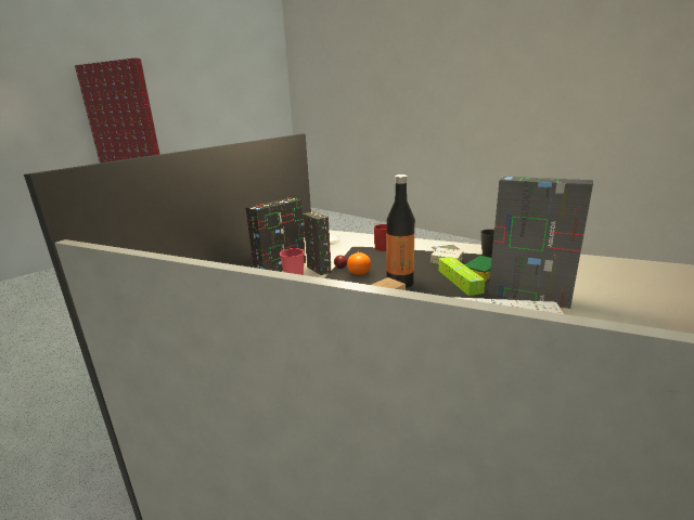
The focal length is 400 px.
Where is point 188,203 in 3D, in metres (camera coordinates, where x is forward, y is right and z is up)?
(1.063, -0.423, 0.152)

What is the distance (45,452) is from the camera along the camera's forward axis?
1.467 metres

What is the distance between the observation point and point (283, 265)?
111.2cm

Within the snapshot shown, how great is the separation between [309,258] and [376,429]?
2.387 ft

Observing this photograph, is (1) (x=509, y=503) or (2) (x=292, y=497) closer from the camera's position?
(1) (x=509, y=503)

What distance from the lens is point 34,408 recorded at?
1689 millimetres

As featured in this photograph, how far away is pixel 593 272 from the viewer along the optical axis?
1153mm

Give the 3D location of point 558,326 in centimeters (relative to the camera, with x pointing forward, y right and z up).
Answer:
(41.6, 22.1, -7.0)

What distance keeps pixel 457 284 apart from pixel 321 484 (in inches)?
24.74

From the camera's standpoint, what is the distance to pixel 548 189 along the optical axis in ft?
2.924

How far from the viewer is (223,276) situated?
1.953 ft

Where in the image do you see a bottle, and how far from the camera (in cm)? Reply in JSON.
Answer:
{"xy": [400, 236], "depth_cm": 104.3}

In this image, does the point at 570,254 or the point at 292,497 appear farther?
the point at 570,254

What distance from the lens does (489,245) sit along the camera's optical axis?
1.253 m

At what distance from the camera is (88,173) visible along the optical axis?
0.815 meters

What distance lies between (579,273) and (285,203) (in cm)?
88.2

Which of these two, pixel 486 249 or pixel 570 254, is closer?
pixel 570 254

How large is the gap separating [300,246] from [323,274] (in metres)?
0.139

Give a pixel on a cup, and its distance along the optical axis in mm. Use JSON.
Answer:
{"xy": [293, 262], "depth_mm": 1096}

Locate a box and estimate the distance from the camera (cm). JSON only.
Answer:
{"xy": [461, 276], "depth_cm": 106.3}
